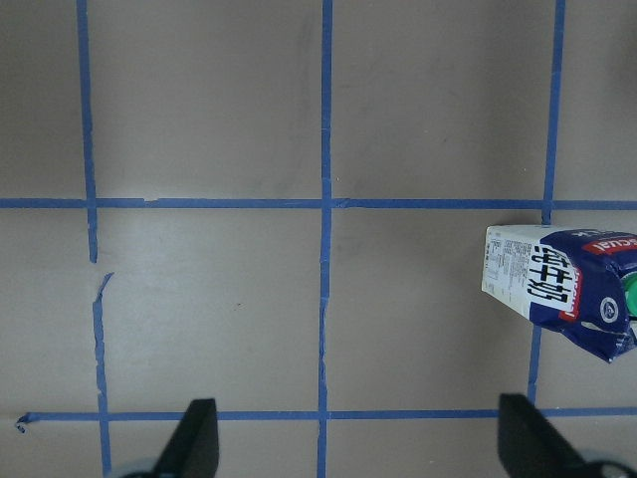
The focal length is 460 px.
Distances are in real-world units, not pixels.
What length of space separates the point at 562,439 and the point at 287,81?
424 millimetres

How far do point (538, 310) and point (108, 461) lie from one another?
1.603 feet

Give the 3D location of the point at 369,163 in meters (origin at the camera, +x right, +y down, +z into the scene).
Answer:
(0.052, -0.079, 0.487)

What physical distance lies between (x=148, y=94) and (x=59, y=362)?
308 mm

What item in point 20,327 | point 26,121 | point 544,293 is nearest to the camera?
point 544,293

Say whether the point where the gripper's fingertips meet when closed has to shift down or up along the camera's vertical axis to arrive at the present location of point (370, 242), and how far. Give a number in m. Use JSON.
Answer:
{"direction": "up", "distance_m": 0.054}

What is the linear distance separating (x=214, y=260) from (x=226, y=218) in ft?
0.155

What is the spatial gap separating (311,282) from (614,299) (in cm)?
28.2

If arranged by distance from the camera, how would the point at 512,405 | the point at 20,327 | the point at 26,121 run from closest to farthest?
the point at 512,405, the point at 26,121, the point at 20,327

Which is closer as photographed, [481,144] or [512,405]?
[512,405]

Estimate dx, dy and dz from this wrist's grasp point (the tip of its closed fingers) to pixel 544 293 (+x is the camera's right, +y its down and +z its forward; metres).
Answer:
(0.176, -0.012, 0.227)

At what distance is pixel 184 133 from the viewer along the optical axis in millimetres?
476

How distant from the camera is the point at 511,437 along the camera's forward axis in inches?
5.34

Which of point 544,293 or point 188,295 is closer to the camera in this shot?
point 544,293

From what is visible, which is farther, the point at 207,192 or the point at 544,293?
the point at 207,192

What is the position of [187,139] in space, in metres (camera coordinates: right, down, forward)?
(-0.137, -0.102, 0.477)

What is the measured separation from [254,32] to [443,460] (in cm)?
51.7

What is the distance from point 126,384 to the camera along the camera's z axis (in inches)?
20.27

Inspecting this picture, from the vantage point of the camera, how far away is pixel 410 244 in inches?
19.72

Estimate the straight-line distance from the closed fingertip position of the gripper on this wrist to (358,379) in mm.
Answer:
377

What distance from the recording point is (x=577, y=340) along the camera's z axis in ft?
1.129

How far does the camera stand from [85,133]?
47.3cm

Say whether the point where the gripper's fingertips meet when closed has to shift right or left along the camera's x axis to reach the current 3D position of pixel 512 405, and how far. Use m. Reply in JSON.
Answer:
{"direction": "right", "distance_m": 0.045}

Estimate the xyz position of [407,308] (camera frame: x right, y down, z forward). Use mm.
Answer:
(96, 76, 511)

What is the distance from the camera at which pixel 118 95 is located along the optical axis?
1.538ft

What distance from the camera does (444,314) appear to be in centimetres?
51.4

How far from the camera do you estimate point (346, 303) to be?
1.668 feet
